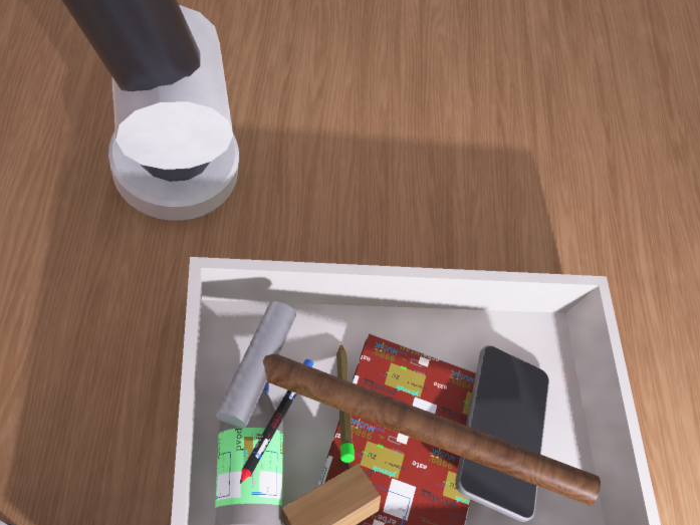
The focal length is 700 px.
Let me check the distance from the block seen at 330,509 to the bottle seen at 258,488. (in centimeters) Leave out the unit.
6.1

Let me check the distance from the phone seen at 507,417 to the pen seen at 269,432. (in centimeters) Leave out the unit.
22.7

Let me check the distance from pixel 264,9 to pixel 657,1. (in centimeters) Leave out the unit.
57.1

